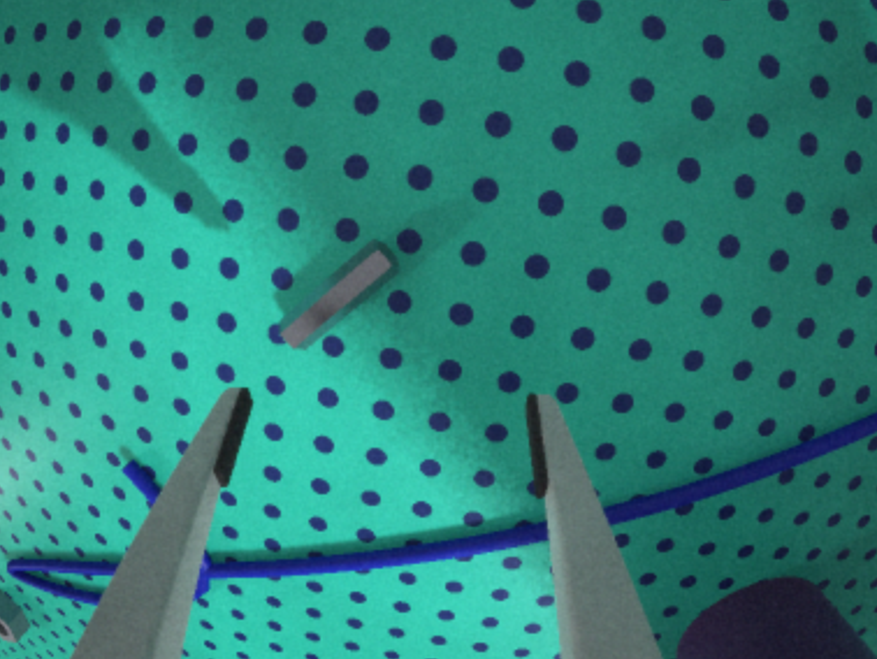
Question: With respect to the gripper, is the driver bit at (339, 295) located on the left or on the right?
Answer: left

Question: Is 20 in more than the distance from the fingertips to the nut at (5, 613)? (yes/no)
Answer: Yes

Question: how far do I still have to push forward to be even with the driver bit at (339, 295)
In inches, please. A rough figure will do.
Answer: 1

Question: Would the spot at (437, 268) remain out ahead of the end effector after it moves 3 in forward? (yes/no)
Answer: No

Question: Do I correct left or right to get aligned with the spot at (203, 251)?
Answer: left

